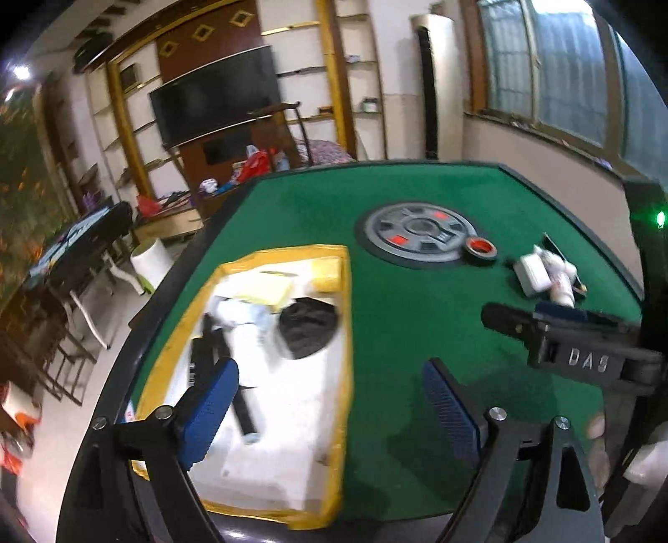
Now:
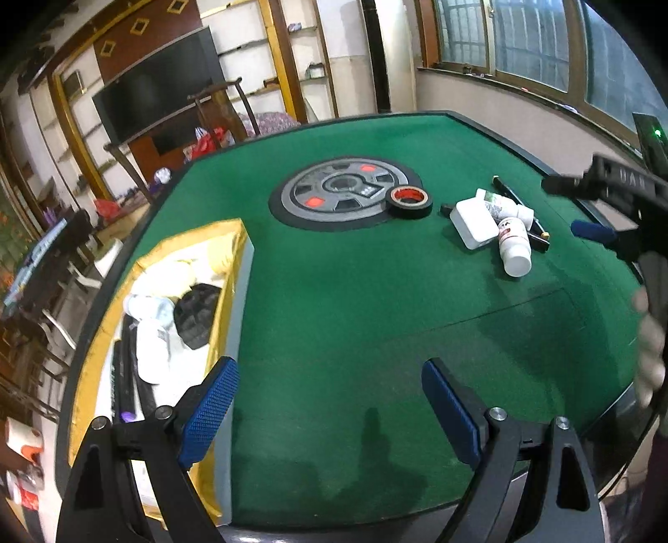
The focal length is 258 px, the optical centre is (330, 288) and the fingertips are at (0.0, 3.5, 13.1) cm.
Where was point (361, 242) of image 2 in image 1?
[443, 282]
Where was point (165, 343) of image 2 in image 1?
[264, 349]
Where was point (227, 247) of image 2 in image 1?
[332, 269]
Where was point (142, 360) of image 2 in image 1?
[241, 363]
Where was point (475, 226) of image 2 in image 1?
[536, 279]
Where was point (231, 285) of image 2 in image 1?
[349, 305]
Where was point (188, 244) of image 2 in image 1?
[287, 259]
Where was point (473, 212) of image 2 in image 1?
[535, 267]
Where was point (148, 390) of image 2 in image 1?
[242, 393]
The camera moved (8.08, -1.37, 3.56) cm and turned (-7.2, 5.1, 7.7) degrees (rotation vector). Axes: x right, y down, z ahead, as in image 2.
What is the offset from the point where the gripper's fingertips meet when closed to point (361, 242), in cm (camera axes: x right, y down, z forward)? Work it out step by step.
Match in image 1: (443, 282)
Lens distortion: too large to triangulate
Depth ≈ 27.9 cm
Right of the camera = (x - centre x) · depth / focal length = (361 - 330) · 27.9 / 258 = 3.4 cm
Down from the camera = (y - centre y) · depth / focal length = (242 - 288) · 27.9 / 258 = -5.0 cm
From the fingertips = (right, down, depth) - fingertips = (3.4, -5.0, 27.9) - (0.0, 3.5, 13.1) = (3.4, -8.5, 14.8) cm
If I closed now, would that point be between the fingertips? no
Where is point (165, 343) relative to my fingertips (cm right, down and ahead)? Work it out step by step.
Match in image 1: (264, 349)
Lens distortion: too large to triangulate
Depth ≈ 20.8 cm
Right of the camera ≈ -15.9 cm
Down from the camera ≈ 5.3 cm
From the fingertips = (right, down, depth) - fingertips = (-15.9, 5.3, 20.8) - (0.0, 3.5, 13.1) = (-15.9, 1.8, 7.7) cm
If I closed now, would that point be between the fingertips? no
